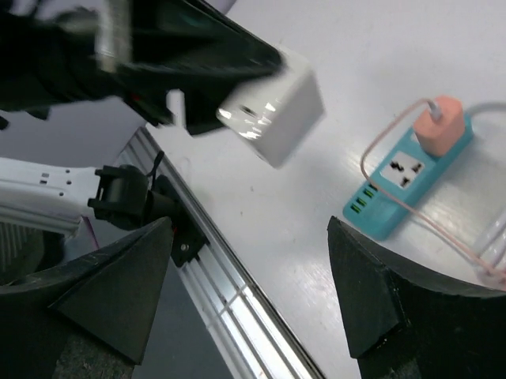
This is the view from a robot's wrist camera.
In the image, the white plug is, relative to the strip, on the left.
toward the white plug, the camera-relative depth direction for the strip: closer
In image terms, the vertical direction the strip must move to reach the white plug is up.
